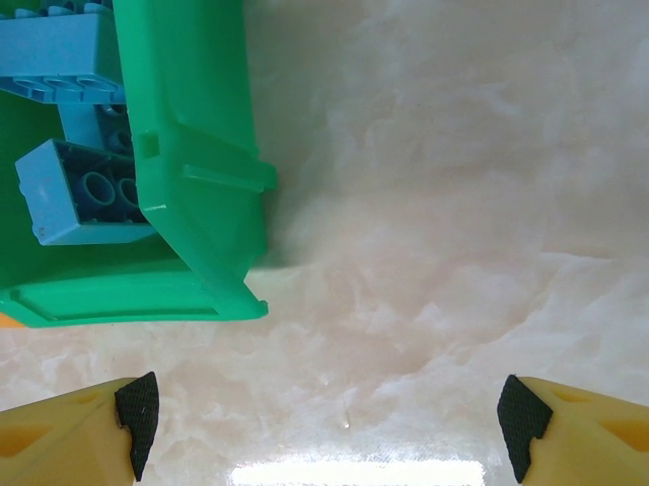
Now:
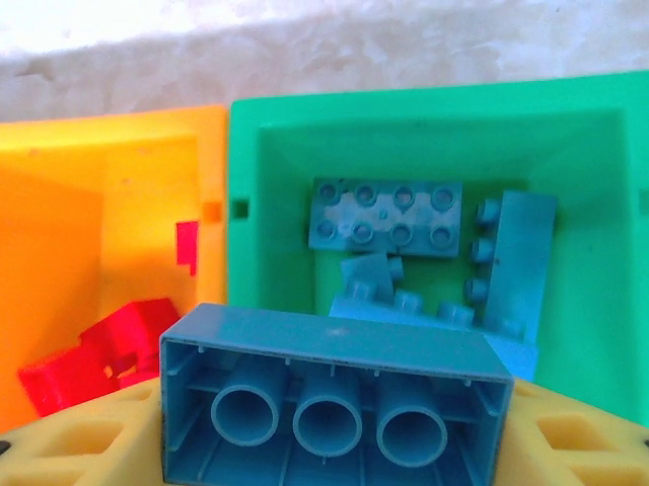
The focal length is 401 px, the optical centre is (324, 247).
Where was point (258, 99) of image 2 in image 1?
out of view
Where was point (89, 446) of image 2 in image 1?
on the gripper
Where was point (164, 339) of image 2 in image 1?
moved
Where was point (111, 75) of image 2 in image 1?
out of view
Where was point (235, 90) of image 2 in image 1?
out of view
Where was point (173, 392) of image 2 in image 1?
on the gripper
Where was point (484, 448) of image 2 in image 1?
on the gripper
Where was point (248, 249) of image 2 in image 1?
out of view
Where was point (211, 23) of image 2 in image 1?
out of view
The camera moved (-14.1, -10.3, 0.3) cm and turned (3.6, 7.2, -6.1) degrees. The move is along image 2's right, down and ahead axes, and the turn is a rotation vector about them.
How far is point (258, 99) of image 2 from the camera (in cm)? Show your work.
Same point in image 1: out of view, so can't triangulate
Depth ≈ 12.3 cm
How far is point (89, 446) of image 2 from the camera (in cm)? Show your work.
Same point in image 1: it moves with the camera, so can't triangulate
Depth ≈ 6.2 cm
